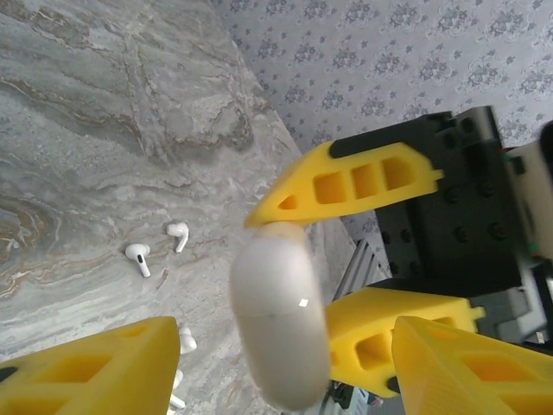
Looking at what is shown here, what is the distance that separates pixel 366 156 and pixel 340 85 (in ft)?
2.152

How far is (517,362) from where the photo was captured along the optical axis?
6.5 centimetres

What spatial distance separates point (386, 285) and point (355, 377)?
4.3 centimetres

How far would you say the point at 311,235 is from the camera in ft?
1.971

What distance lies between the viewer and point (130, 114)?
0.383 metres

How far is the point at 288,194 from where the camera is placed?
0.367ft

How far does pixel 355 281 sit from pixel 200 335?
40.3 cm

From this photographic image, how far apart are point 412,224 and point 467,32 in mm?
625

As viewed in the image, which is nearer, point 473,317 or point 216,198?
point 473,317

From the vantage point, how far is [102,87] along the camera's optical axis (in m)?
0.366

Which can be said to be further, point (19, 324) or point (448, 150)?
point (19, 324)

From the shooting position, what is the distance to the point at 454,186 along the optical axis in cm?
13.0

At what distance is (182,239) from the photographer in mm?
352

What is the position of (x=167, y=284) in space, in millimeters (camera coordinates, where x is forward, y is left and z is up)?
(325, 109, -73)

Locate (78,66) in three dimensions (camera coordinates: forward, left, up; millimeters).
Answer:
(352, 213, 149)

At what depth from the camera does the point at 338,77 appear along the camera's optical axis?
71.4 centimetres

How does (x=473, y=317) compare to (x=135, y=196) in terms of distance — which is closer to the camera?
(x=473, y=317)
